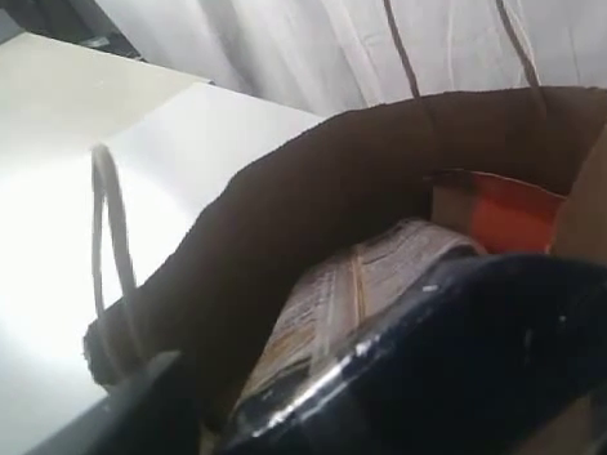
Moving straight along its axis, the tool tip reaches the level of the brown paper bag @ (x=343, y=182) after 266 mm.
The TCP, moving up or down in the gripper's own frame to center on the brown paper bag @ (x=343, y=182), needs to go 37 mm down.
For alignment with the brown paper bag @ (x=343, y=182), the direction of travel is left.
